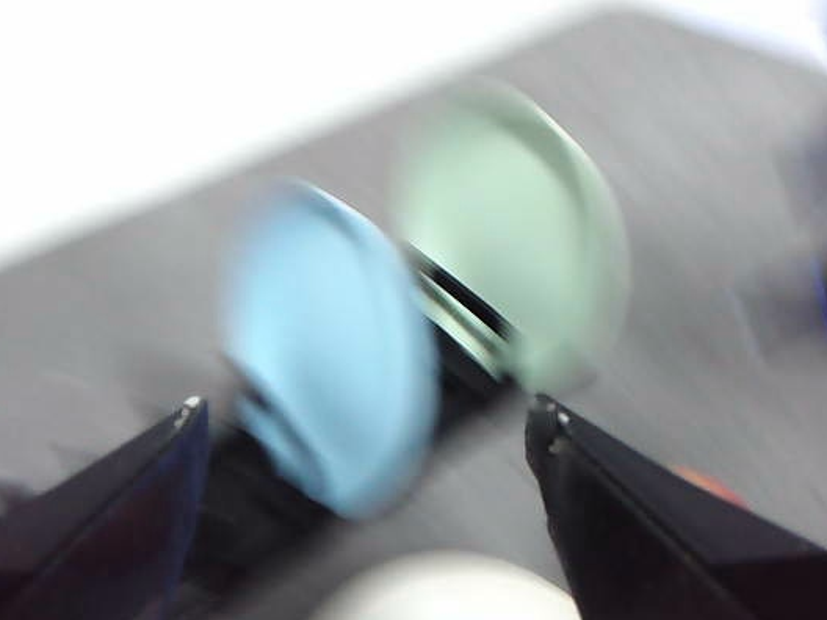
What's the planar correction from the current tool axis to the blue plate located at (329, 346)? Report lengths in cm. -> left 3.0, down 15.4
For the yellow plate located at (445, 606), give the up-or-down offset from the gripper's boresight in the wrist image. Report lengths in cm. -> down 26.5
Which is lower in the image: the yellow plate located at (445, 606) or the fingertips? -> the yellow plate located at (445, 606)
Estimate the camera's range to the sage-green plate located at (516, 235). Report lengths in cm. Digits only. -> 54.6
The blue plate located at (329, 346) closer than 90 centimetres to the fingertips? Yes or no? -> yes
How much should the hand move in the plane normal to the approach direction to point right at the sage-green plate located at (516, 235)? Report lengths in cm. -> right 11.1, down 9.0
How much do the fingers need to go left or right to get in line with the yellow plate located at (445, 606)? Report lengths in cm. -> right 4.5
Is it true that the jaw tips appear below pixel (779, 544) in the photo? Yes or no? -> no
